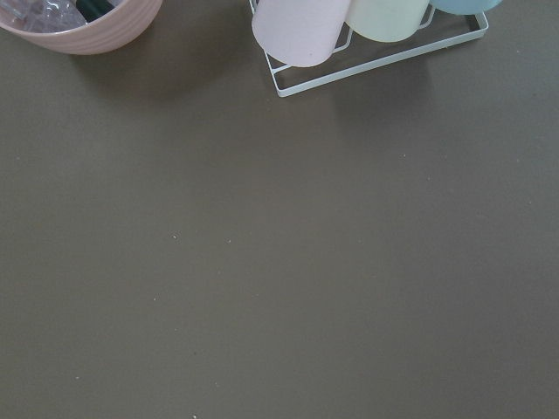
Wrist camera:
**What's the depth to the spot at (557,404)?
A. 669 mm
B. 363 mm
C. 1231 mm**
B. 363 mm

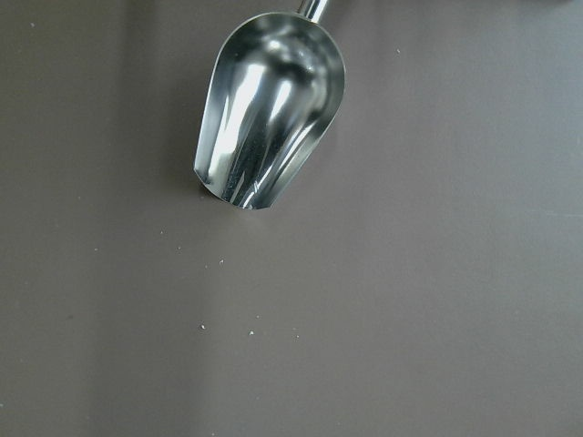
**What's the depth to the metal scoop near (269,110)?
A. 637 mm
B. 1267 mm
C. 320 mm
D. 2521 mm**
C. 320 mm

